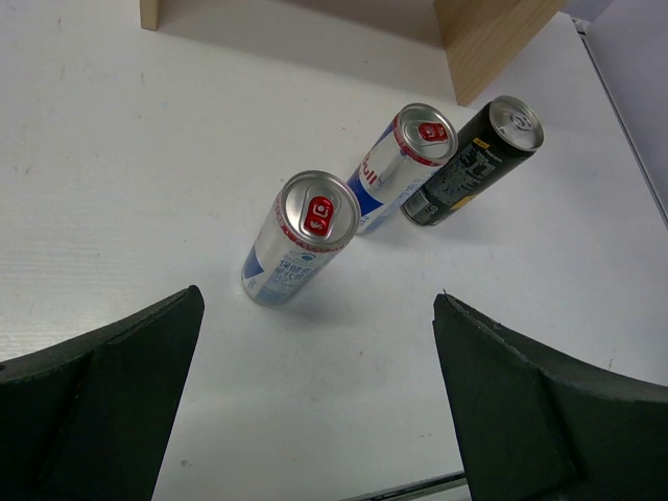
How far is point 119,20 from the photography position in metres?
0.40

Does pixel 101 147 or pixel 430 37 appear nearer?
pixel 101 147

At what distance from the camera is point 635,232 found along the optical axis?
0.58m

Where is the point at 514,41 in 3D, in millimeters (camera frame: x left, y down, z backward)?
(-206, -241, -459)

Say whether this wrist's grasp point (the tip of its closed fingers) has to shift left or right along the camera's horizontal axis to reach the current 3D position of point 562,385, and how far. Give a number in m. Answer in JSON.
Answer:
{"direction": "right", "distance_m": 0.045}

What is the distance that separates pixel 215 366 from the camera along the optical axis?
313 mm

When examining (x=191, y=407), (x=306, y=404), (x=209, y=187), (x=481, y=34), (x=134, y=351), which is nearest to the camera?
(x=134, y=351)

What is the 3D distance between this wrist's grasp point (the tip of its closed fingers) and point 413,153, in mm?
178

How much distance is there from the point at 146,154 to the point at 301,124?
0.517 feet

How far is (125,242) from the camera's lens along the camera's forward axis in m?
0.32

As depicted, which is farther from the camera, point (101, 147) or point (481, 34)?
point (481, 34)

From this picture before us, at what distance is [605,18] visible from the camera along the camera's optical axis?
78.6 centimetres

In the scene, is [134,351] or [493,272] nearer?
[134,351]

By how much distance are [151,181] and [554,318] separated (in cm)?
44.3

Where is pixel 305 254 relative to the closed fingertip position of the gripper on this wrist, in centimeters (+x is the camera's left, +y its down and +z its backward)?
(1.0, -1.7, -9.0)

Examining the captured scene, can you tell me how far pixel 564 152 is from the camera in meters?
0.59

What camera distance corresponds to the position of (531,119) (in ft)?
1.10

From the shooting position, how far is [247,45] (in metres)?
0.44

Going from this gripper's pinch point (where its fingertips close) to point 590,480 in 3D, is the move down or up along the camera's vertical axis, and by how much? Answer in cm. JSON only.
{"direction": "down", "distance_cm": 1.8}

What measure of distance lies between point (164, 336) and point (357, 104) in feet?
1.34

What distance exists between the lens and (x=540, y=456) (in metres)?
0.07

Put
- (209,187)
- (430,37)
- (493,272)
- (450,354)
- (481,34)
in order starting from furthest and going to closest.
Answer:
(430,37), (481,34), (493,272), (209,187), (450,354)

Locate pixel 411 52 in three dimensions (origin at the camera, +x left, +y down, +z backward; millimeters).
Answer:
(-106, -268, -542)

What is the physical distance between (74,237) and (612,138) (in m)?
0.76

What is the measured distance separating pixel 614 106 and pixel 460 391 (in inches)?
31.32

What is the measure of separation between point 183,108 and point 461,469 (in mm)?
416

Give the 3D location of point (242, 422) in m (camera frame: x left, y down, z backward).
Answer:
(0.067, 0.127, -0.305)
